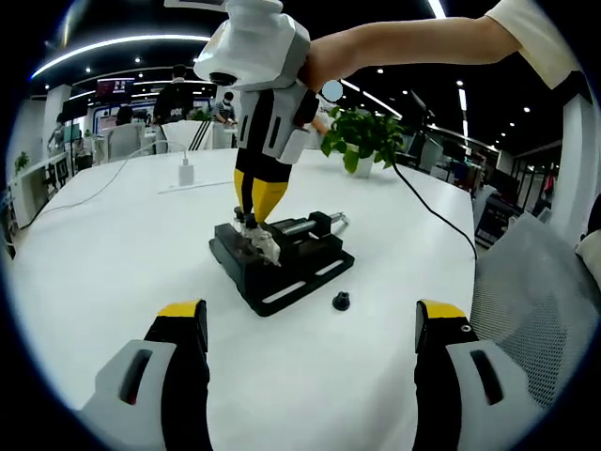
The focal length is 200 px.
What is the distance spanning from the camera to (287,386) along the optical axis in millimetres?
108

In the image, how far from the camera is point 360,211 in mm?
445

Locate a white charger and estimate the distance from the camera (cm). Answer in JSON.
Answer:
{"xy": [185, 173], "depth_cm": 40.4}

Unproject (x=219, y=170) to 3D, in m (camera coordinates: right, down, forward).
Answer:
(-0.291, -0.162, 0.593)

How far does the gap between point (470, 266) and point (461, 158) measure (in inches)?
207.69

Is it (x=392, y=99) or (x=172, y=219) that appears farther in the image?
(x=392, y=99)

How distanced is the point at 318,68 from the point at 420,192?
0.83 meters

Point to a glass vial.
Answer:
(257, 241)

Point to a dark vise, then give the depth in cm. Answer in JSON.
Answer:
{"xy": [292, 274], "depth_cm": 21.5}

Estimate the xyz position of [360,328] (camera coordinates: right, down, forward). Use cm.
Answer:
(5.1, 10.5, 16.8)

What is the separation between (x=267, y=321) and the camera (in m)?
0.16

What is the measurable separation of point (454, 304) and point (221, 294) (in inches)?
11.50

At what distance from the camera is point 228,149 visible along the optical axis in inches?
39.33

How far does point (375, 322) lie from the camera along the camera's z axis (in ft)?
0.57

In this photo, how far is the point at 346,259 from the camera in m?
0.26

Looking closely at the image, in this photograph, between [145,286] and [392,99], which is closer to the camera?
[145,286]

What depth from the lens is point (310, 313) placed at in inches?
7.05

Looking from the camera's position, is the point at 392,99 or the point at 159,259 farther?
the point at 392,99

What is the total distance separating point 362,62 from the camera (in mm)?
135

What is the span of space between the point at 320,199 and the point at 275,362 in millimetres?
392
